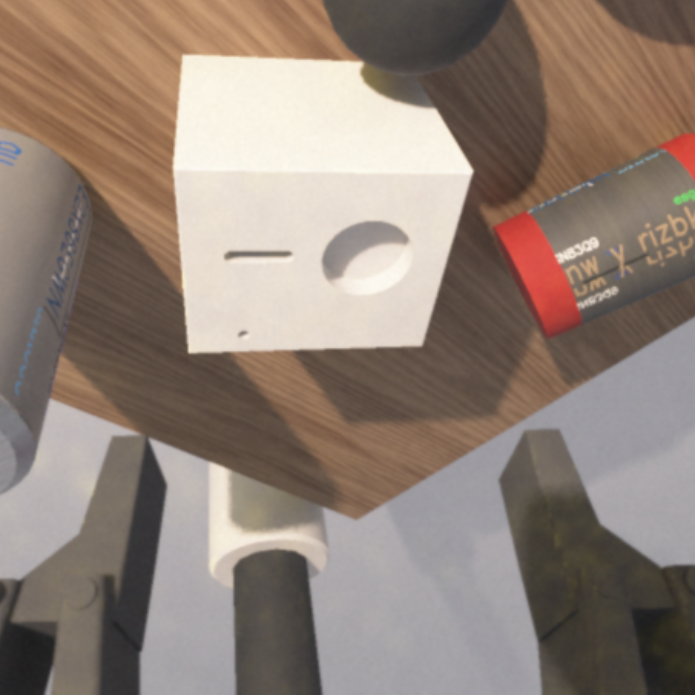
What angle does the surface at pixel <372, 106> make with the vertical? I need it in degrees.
0 degrees.

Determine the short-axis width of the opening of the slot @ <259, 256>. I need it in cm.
0.4 centimetres.

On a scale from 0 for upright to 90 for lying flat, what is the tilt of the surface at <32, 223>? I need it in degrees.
0 degrees.

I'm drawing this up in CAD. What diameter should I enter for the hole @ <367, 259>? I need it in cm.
2.9 centimetres.

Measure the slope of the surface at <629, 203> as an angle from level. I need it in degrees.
69 degrees.

